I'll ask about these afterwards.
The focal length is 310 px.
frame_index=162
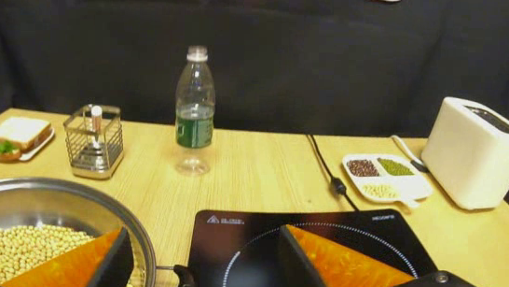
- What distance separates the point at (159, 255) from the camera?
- 13.1 inches
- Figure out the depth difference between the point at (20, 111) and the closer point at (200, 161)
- 4.6 inches
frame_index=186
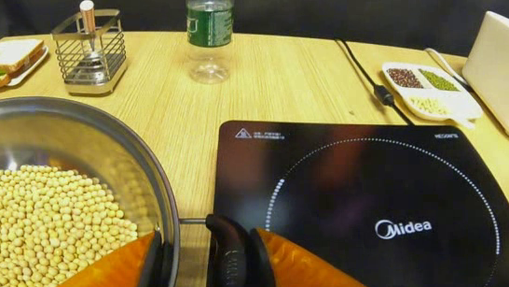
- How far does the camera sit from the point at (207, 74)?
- 16.3 inches
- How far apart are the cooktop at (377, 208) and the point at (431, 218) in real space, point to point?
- 2.0 inches
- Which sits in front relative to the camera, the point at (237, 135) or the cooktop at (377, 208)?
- the cooktop at (377, 208)
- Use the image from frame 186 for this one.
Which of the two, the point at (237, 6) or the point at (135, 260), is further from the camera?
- the point at (237, 6)
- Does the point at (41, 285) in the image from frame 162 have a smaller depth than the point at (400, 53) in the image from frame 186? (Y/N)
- Y
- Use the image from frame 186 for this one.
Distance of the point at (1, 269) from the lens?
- 5.2 inches
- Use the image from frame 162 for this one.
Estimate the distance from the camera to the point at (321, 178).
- 21.4 inches
